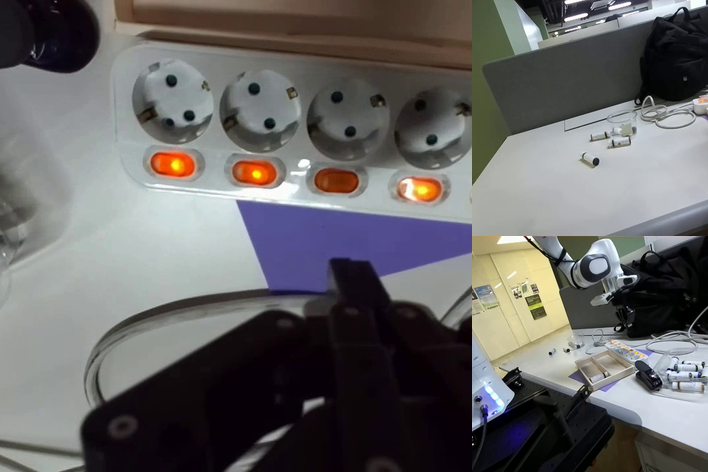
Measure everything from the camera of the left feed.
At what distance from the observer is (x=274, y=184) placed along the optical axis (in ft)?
0.804

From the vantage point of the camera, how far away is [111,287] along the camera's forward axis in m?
0.325

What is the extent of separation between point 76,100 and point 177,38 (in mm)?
79

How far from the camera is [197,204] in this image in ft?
0.968

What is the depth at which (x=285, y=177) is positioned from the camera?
0.799 ft

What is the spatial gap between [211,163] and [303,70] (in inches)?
2.51

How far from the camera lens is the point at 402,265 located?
0.294m

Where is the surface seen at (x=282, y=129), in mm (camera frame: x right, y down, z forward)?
(24, -55, 247)

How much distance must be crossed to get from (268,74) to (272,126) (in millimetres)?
26

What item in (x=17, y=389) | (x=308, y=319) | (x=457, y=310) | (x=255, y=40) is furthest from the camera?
(x=17, y=389)

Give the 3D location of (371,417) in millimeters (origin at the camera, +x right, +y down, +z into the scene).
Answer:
(23, 30, 79)

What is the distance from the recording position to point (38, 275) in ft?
1.074

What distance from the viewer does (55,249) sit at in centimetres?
31.8

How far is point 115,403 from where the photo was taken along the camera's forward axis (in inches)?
3.67

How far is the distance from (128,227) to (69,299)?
7.1cm

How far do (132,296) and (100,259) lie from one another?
1.29 inches

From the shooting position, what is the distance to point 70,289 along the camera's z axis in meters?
0.330

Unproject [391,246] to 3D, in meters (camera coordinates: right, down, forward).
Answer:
(0.095, 0.007, 0.290)

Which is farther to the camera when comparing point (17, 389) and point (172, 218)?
point (17, 389)

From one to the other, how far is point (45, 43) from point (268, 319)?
0.196 m

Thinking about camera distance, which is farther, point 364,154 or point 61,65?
point 61,65

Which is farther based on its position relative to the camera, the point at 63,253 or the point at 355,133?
the point at 63,253

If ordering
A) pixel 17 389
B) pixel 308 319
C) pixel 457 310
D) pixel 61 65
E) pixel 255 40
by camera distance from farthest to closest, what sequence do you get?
pixel 17 389 > pixel 457 310 > pixel 61 65 > pixel 255 40 > pixel 308 319
